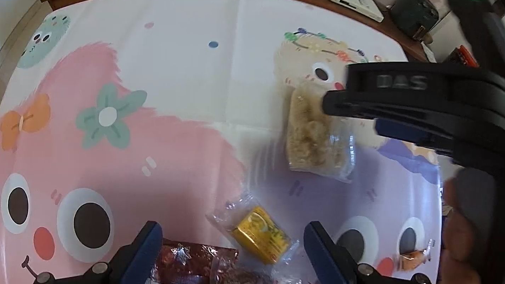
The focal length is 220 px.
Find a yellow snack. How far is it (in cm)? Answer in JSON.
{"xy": [256, 233], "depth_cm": 15.5}
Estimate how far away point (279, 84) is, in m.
0.209
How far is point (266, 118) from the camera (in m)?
0.199
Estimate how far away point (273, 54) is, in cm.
21.8
